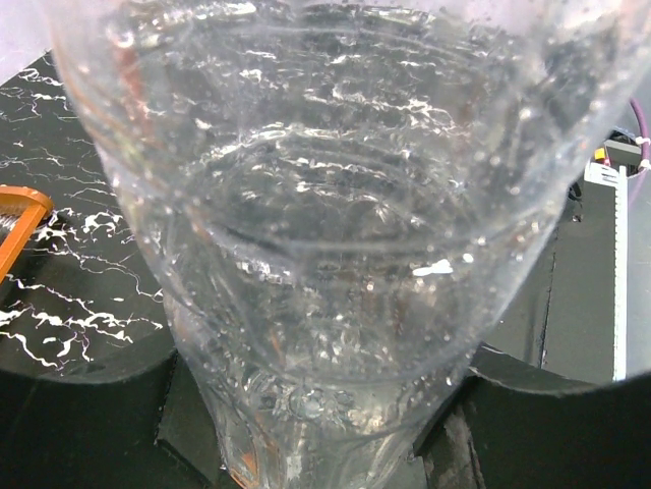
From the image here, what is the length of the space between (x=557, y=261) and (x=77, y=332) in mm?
482

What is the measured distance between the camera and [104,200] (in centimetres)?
46.9

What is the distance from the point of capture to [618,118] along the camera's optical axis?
518 mm

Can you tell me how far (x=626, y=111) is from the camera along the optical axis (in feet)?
1.74

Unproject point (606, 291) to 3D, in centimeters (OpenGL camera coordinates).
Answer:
(27.3, -4.3, -38.2)

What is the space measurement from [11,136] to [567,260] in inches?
28.09

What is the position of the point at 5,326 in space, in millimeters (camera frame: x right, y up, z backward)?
(-314, -76, -383)

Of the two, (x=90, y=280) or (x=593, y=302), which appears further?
(x=90, y=280)

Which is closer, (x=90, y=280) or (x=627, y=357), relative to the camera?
(x=627, y=357)

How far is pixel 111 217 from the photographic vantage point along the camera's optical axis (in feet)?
1.49

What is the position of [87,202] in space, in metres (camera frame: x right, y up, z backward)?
(-0.285, 0.055, -0.469)

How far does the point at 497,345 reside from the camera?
35.9 cm

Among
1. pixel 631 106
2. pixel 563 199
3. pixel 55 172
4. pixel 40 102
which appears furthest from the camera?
pixel 40 102

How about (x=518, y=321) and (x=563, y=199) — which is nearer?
(x=518, y=321)

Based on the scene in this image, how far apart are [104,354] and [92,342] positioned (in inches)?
0.74

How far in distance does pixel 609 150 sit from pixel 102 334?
0.62m

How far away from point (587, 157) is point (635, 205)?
0.254 ft

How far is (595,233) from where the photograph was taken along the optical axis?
420 millimetres

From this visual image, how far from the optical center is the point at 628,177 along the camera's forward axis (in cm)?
46.6

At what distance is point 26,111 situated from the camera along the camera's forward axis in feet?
1.86

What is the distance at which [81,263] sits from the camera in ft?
1.38

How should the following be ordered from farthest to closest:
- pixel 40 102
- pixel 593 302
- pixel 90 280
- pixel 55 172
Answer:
1. pixel 40 102
2. pixel 55 172
3. pixel 90 280
4. pixel 593 302

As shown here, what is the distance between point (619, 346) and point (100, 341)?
48.0cm
